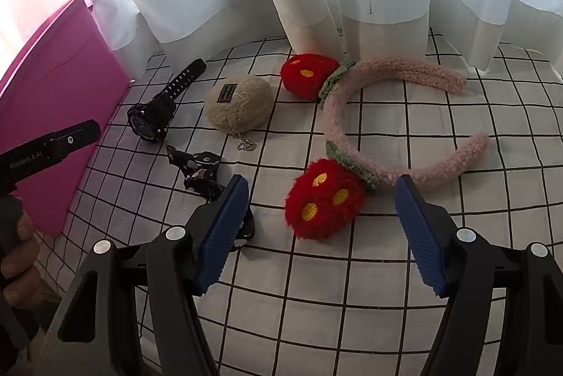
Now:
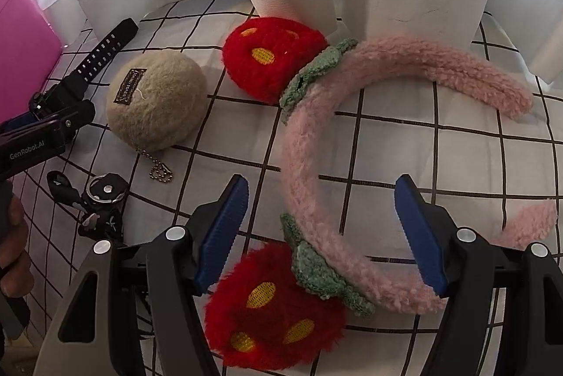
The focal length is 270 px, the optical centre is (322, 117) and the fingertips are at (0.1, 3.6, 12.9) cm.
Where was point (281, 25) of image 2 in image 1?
[314, 57]
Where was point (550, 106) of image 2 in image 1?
[487, 84]
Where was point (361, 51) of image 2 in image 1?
[358, 66]
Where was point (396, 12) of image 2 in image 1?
[374, 43]
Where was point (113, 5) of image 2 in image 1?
[189, 48]
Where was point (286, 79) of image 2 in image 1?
[320, 84]
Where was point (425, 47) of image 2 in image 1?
[393, 60]
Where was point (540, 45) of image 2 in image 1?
[470, 46]
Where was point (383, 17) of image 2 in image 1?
[368, 47]
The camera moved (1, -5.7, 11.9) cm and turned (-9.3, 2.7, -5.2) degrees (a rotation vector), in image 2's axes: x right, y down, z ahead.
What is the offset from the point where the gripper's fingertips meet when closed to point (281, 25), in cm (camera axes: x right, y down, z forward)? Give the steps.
Same point in image 1: (314, 57)
Lens distortion: too large to triangulate
Depth ≈ 14.9 cm
Right of the camera ≈ -2.4 cm
Down from the camera ≈ -5.3 cm
Offset = (right, down, depth) − fingertips = (-2.4, -5.3, 14.9) − (0.1, 3.6, 12.9) = (-2.5, -8.9, 2.0) cm
Would closing now pinch that exact spot? no
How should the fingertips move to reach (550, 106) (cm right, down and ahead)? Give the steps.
Same point in image 1: (487, 84)
Lens distortion: too large to triangulate
Depth ≈ 14.9 cm
Right of the camera ≈ 17.2 cm
Down from the camera ≈ -0.8 cm
Offset = (right, down, depth) − fingertips = (17.2, -0.8, 14.9) − (0.1, 3.6, 12.9) = (17.1, -4.4, 2.0) cm
Would closing now pinch that exact spot? no
